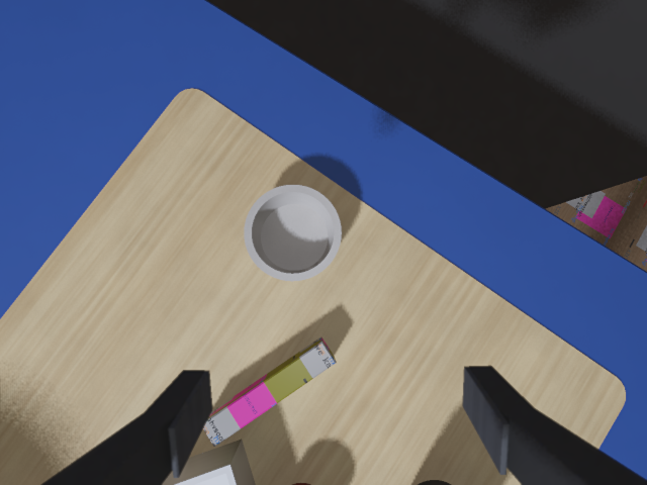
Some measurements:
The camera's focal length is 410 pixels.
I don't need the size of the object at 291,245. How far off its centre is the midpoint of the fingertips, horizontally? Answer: 65 mm.
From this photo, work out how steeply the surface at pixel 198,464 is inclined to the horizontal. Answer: 90 degrees.
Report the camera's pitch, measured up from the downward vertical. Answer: 6 degrees.
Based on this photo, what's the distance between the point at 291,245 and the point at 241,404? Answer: 102 mm.
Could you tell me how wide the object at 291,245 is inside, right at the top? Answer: 50 mm.
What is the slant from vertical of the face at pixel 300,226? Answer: 90 degrees.
